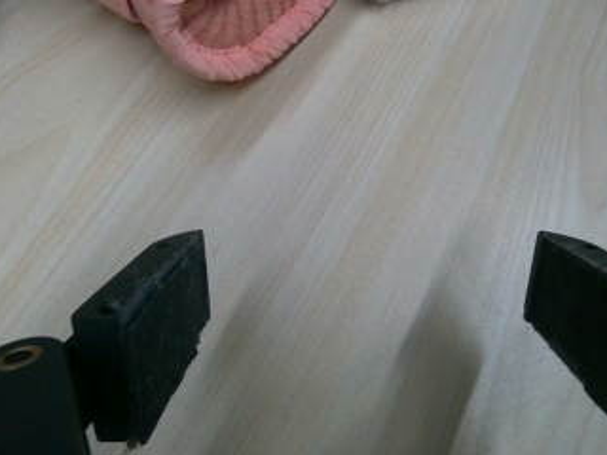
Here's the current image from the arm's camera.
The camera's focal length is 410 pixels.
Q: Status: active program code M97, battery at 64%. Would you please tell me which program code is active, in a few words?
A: Program code M97
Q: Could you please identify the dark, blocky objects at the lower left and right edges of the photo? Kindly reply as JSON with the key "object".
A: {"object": "gripper fingers"}
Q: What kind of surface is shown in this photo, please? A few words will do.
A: A pale wood-grain surface
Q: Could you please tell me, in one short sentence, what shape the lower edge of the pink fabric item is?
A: Its lower edge is curved and rounded.
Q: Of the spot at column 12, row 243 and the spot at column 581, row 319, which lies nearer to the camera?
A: spot at column 581, row 319
